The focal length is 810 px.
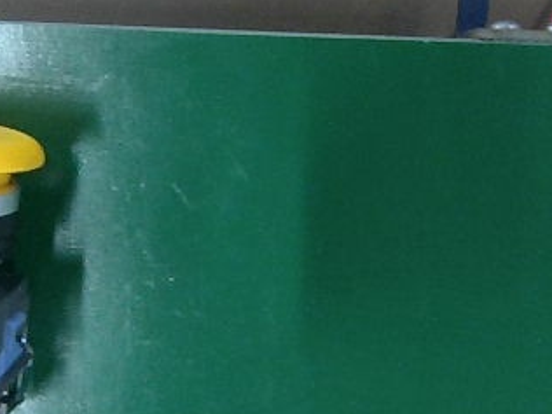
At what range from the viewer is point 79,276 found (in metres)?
0.22

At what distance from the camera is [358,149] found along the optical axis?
0.699 ft

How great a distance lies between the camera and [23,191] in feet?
0.71

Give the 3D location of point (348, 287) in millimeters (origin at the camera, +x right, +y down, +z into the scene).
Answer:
(19, 22, 219)

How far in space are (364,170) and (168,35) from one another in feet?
0.20

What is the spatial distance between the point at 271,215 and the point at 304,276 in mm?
19

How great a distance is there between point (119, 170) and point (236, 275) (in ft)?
0.14

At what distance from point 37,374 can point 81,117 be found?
0.07 metres

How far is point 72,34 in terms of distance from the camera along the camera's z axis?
0.688ft

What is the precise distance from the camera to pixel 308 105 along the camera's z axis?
212 millimetres

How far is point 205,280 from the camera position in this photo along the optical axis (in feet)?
0.72

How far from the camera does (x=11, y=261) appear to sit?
0.704 ft

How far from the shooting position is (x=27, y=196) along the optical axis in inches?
8.57

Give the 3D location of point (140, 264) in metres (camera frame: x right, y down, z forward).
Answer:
(-0.037, 0.016, 0.220)

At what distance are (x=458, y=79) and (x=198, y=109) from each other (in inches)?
2.66

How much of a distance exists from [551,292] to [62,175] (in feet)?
0.44

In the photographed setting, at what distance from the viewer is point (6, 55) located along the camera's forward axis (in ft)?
0.69

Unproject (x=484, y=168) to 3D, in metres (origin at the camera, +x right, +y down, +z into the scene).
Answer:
(0.054, -0.010, 0.213)
